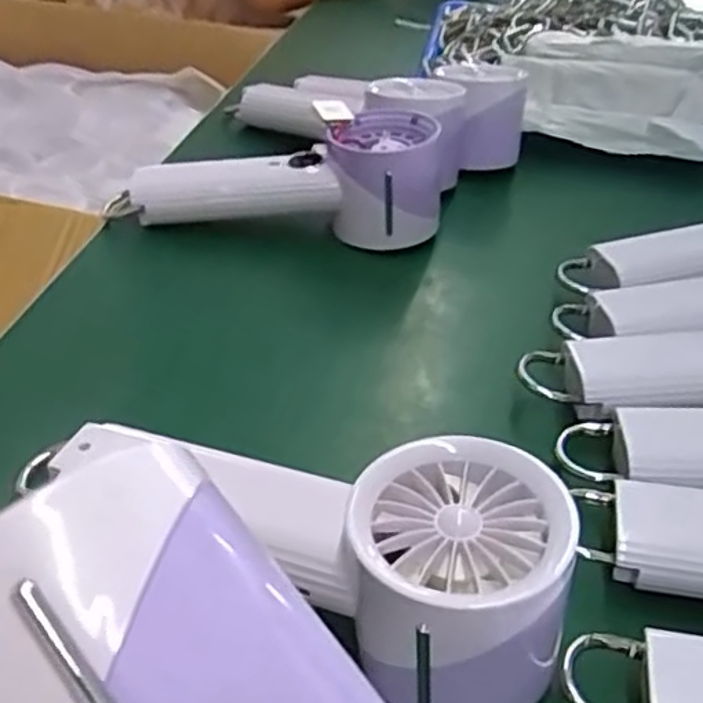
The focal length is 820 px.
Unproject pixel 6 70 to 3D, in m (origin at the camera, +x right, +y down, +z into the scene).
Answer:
(-0.392, -0.318, 0.927)

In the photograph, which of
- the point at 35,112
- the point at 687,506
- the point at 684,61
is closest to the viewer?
the point at 687,506

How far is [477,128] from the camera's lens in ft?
1.836

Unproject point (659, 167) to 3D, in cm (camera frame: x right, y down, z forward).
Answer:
(21.8, -13.0, 59.8)

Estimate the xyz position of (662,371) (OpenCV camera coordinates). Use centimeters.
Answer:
(13.3, 0.9, 36.0)

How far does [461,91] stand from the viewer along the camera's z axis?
53.2 centimetres

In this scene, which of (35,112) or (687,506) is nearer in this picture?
(687,506)

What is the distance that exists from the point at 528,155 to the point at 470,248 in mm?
147

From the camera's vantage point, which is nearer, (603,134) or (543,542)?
(543,542)

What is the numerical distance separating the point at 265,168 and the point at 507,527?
1.005 feet

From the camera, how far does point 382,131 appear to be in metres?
0.483

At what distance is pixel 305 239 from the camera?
1.592ft

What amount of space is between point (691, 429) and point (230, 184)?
28.6 centimetres

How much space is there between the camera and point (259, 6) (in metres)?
1.097

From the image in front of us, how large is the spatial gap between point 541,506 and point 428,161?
27.5 cm

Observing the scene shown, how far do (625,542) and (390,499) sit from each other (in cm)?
9.2

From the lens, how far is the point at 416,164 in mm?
458

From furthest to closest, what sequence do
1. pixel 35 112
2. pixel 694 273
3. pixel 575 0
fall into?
pixel 35 112, pixel 575 0, pixel 694 273

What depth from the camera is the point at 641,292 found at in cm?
41.0

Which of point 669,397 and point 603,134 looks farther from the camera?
point 603,134

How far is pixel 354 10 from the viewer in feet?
3.187

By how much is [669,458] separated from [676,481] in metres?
0.013

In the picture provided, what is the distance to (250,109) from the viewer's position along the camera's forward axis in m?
0.610
